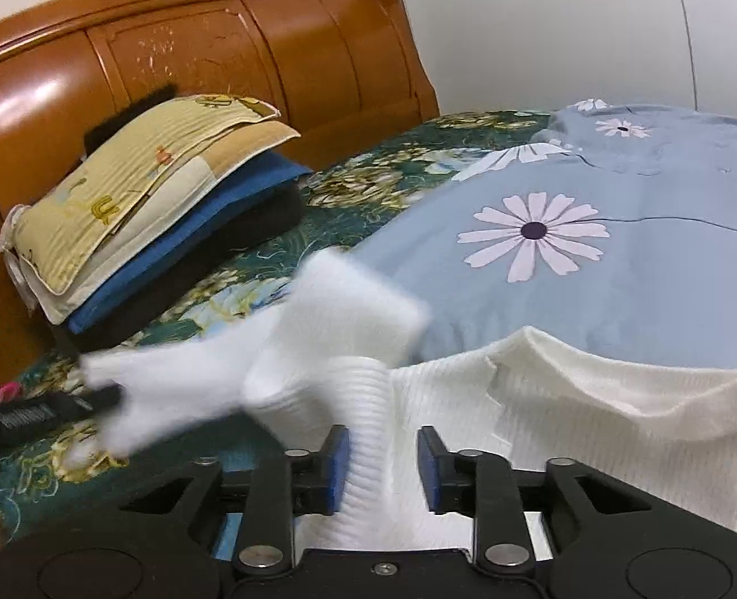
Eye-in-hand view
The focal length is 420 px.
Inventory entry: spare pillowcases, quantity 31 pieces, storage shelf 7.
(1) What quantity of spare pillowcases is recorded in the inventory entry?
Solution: 31 pieces
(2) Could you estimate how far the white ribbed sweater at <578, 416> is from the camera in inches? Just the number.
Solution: 6.8
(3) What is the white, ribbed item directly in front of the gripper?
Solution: A knitted garment, such as a sweater
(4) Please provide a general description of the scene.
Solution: The photo shows a bed with a brown wooden headboard, a dark green floral cover, a stack of pillows and a pale blue covering with large daisy-like flowers. A white ribbed garment lies in the foreground, with part of it raised and blurred. Black gripper jaws are visible along the bottom edge.
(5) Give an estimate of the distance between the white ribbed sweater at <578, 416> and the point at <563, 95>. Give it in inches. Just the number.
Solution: 56.8
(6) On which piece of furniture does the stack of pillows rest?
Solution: On the bed
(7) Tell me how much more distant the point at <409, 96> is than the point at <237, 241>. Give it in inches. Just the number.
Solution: 24.3
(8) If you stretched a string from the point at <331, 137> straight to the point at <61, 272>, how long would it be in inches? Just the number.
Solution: 29.9
